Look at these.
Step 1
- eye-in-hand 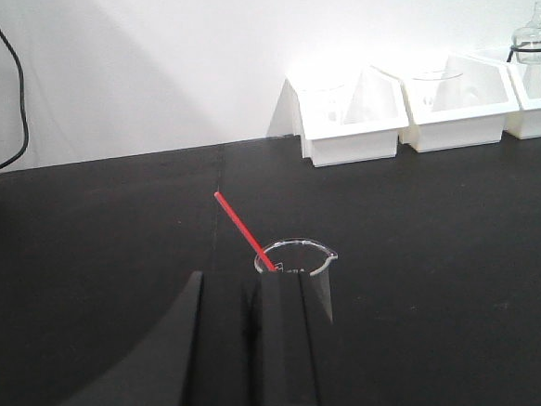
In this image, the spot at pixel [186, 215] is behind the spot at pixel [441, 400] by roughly 302 millimetres.
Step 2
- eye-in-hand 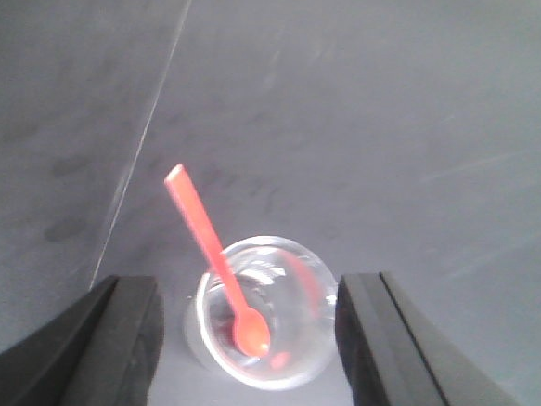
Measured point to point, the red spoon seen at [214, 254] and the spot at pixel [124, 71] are 163 millimetres apart.
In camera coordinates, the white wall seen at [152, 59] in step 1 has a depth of 834 millimetres.
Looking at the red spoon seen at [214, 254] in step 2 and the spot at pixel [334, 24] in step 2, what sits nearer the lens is the red spoon seen at [214, 254] in step 2.
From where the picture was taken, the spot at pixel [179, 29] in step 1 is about 816 millimetres away.
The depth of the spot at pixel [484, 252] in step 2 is 321 millimetres.
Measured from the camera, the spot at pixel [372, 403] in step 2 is 84 millimetres away.
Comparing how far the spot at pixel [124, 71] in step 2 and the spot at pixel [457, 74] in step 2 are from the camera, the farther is the spot at pixel [457, 74] in step 2.
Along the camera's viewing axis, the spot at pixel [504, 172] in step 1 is 623 millimetres out.
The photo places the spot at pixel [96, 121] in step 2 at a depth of 277 millimetres.
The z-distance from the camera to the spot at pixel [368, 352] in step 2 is 88 millimetres.
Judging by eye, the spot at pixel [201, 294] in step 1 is 102 millimetres from the camera.
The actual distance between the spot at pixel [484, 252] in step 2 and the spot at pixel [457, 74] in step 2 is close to 146 millimetres.
